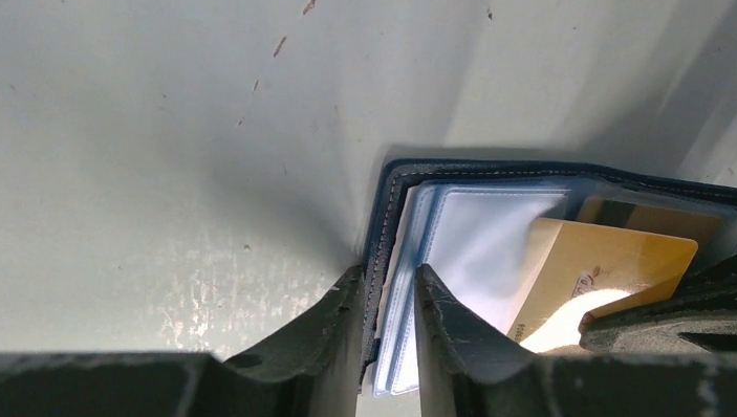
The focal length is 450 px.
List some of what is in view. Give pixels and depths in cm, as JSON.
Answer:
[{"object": "sleeves", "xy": [469, 229], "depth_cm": 14.8}, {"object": "holder", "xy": [572, 171], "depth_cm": 15.4}, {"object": "card", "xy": [605, 270], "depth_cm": 16.6}]

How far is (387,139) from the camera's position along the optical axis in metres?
0.126

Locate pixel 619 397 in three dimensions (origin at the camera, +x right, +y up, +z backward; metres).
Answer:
(0.018, -0.013, -0.031)

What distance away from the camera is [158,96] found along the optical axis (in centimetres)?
10.1

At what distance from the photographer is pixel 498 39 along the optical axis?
12.1cm

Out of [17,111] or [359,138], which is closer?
[17,111]

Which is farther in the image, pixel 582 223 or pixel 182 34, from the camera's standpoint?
pixel 582 223

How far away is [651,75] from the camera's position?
14.7 cm

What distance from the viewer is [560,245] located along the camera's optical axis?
0.525 ft

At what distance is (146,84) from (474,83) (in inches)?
3.23

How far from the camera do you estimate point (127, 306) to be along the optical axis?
0.128 metres

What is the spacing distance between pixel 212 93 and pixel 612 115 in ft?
0.421

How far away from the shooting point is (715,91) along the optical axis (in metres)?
0.163

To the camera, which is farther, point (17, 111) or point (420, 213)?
point (420, 213)

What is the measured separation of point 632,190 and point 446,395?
0.134 m

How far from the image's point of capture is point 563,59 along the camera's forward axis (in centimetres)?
13.1

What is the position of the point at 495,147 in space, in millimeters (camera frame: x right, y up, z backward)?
(40, 19, -141)

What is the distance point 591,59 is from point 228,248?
12.2cm
